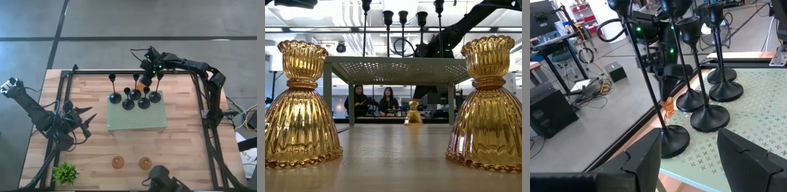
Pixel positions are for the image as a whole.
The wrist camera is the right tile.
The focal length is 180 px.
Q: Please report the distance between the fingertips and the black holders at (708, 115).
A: ~8.0in
